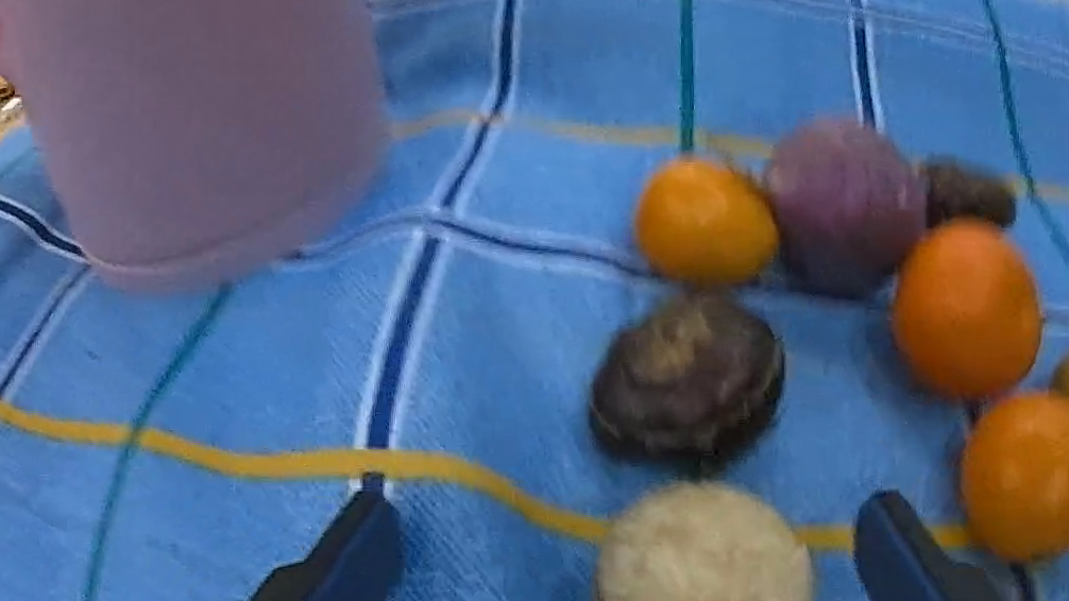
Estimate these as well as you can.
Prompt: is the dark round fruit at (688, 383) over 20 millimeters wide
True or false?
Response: True.

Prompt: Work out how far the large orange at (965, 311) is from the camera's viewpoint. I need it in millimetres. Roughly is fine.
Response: 143 millimeters.

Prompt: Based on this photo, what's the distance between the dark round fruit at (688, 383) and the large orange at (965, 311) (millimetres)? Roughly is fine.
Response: 72 millimeters.

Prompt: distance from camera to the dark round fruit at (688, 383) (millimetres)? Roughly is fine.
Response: 135 millimeters.

